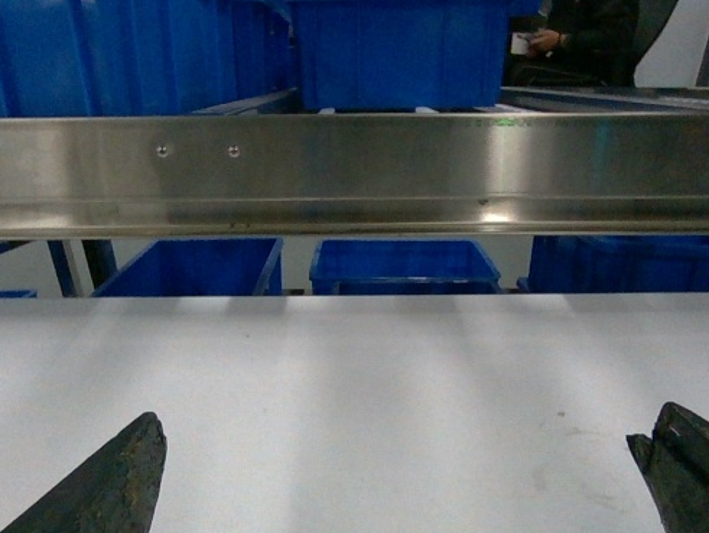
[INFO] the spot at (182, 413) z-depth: 41.7cm
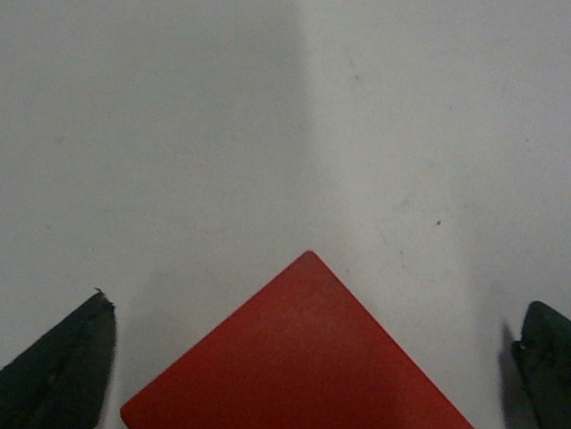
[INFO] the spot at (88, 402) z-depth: 8.5cm
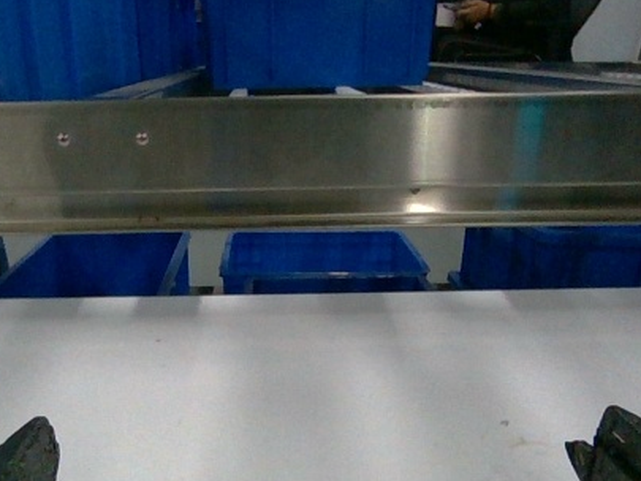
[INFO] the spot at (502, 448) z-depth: 40.1cm
